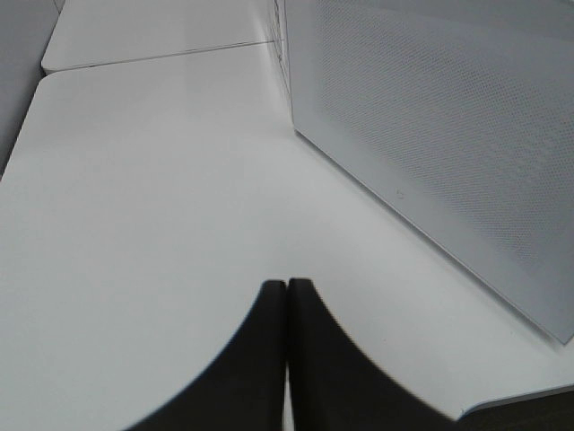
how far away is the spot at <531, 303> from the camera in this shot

352 mm

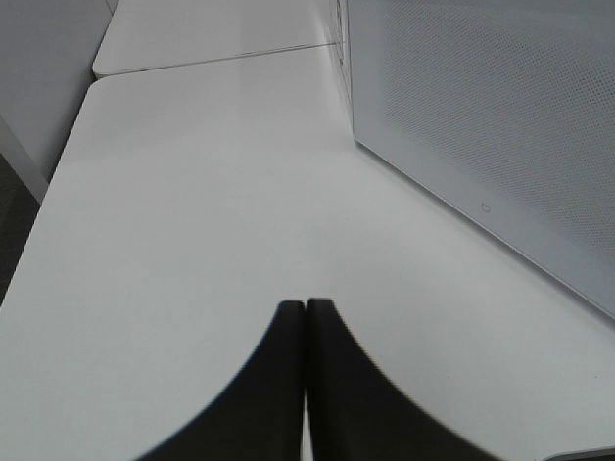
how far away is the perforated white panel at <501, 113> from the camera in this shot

353 mm

